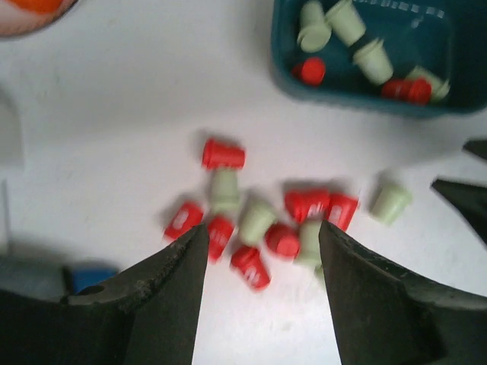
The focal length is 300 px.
**What is the longest measurement of the pale green tapered plastic capsule at <225, 194>, in cm? No need to be exact.**
roughly 4 centimetres

**Is the pale green tapered plastic capsule at <225, 194> more than 4.1 centimetres wide, edge to edge? (Y/N)**
N

